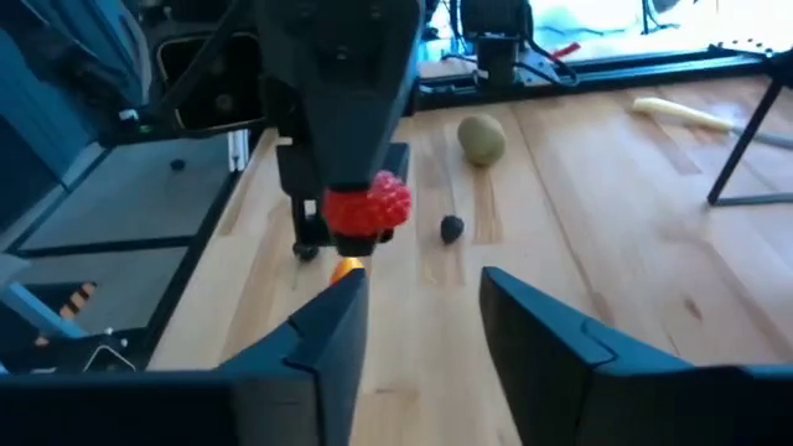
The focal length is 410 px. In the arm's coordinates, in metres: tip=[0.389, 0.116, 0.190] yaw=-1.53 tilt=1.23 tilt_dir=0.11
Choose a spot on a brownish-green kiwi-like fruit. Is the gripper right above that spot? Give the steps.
Brownish-green kiwi-like fruit: at (480, 130)
Going straight down, the gripper lands: below the picture
Gap right in the picture ≈ 0.061 m
Gap up in the picture ≈ 0.351 m
Picture right, in the arm's axes = (cos(yaw), sin(yaw)) = (cos(-1.53), sin(-1.53)) = (0.041, -0.999)
Picture up, in the arm's axes = (-sin(yaw), cos(yaw)) = (0.999, 0.041)
Move = gap right × picture right + gap up × picture up = 0.061 × (0.041, -0.999) + 0.351 × (0.999, 0.041) = (0.353, -0.047) m
Target = tip + move = (0.389, 0.116) + (0.353, -0.047) = (0.742, 0.069) m
Length of the move = √(0.353² + (-0.047)²) = 0.356 m
Lined up (within 0.02 m)? 0.356 ≥ 0.02, so no
